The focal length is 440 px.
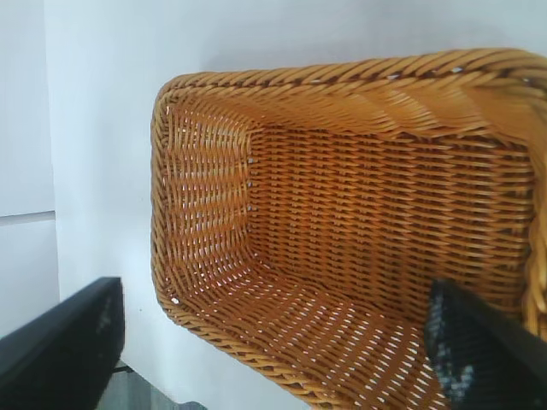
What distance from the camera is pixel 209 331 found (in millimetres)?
305

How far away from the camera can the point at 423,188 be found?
0.860 feet

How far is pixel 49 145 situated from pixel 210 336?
560 mm

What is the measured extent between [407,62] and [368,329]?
0.172 m

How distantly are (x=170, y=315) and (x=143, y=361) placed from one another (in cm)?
27.0

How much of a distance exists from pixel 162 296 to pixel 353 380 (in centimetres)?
16.5

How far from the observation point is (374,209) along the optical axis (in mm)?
287

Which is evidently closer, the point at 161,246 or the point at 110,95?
the point at 161,246

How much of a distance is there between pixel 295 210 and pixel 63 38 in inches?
19.25

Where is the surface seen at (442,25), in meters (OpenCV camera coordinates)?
(0.095, -0.101, 0.253)

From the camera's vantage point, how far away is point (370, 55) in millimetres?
287

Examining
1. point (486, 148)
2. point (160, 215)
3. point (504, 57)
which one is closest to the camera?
point (504, 57)

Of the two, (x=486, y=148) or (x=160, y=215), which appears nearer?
(x=486, y=148)

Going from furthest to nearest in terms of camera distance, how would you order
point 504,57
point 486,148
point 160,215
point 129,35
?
point 129,35
point 160,215
point 486,148
point 504,57

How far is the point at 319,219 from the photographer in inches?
12.57

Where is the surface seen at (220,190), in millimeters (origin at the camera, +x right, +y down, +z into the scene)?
(-47, -8, 360)

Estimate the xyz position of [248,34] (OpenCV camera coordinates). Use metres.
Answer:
(-0.025, -0.138, 0.361)

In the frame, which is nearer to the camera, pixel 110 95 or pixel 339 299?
pixel 339 299

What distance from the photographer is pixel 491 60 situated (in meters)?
0.160

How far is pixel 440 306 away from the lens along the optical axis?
0.112m

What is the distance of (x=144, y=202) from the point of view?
51.6 centimetres

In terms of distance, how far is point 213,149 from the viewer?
0.350 meters

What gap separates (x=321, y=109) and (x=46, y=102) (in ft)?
1.966
